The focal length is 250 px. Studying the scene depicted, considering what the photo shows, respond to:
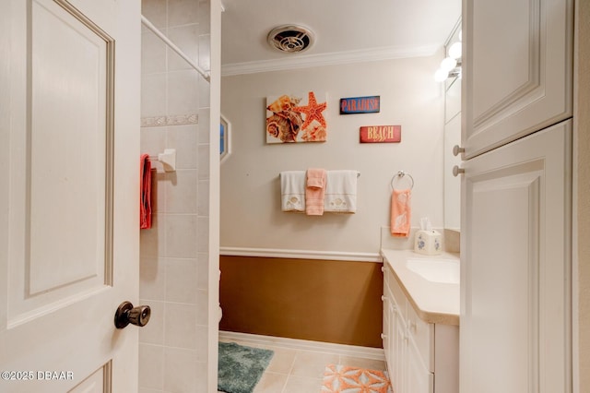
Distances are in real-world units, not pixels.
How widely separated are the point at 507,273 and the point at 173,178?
57.8 inches

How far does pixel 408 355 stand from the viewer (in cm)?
113

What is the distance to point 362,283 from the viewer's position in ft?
6.72

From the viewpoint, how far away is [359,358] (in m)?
2.01

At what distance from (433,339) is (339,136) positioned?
159 cm

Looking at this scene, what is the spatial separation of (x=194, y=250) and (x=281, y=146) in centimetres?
117

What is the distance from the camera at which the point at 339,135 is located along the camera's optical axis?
211 cm

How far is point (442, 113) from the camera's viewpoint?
1971 mm

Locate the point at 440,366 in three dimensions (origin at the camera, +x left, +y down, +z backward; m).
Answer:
(-0.49, 0.58, -0.85)

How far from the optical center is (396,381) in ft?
4.51

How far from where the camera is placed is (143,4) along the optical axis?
1509 mm

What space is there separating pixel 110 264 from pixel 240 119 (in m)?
1.86

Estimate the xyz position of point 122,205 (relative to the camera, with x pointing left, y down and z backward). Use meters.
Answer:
(0.43, 0.02, -0.63)

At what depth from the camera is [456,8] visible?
1607mm

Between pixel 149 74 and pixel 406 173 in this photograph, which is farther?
pixel 406 173

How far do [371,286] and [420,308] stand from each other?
47.9 inches

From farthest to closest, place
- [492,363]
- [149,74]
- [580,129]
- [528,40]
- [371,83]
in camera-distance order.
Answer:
[371,83] → [149,74] → [492,363] → [528,40] → [580,129]

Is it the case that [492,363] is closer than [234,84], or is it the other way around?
[492,363]

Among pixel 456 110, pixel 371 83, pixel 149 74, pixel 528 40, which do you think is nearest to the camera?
pixel 528 40

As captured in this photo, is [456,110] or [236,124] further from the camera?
[236,124]

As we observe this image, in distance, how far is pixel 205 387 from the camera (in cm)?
138

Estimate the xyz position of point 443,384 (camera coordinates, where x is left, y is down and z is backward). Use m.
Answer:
(-0.50, 0.63, -0.85)

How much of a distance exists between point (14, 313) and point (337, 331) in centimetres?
207
